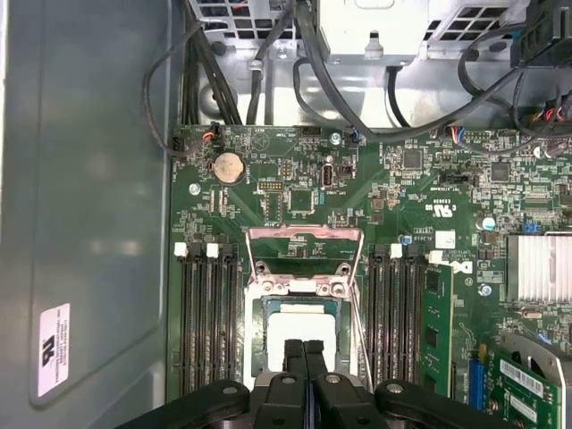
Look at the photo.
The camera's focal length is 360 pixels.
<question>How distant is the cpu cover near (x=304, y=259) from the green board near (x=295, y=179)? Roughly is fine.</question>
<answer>Around 5 cm</answer>
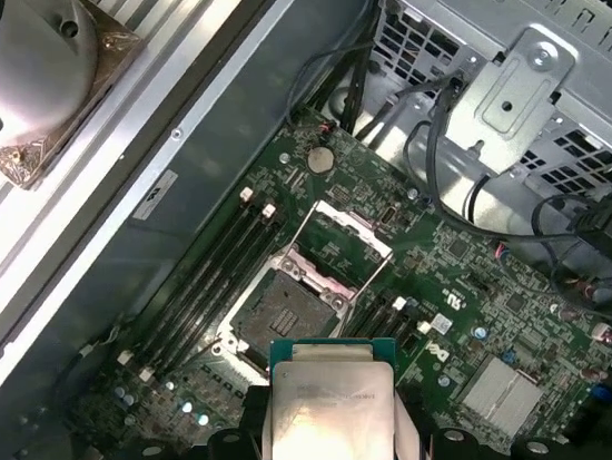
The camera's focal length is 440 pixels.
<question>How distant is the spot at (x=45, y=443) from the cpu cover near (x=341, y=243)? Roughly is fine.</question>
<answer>Around 23 cm</answer>
